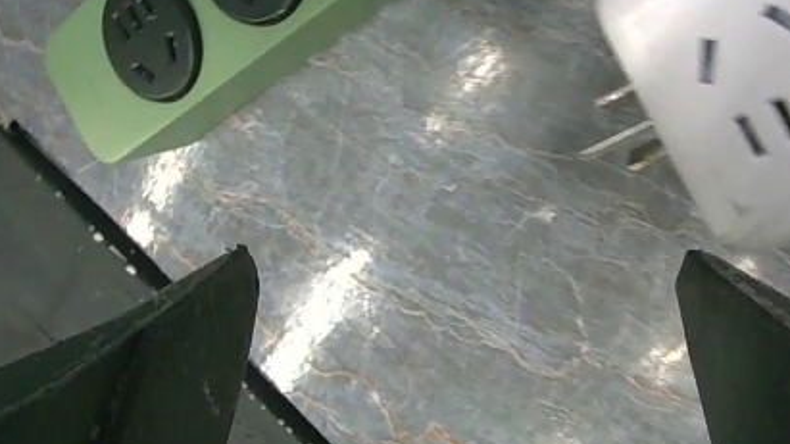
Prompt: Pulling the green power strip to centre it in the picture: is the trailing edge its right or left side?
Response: Left.

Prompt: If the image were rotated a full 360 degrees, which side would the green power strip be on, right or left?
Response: Left.

